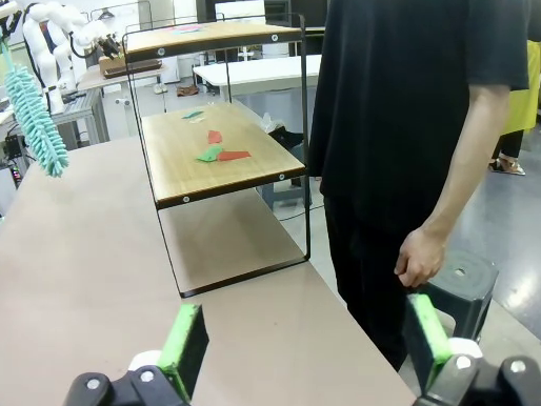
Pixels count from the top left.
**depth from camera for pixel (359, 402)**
365 millimeters.

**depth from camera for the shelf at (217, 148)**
582 millimeters.

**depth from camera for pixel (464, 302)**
1025 millimeters.

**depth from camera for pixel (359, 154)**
669 millimeters.

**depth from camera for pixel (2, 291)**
540 millimeters.

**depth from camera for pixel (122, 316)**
501 millimeters.

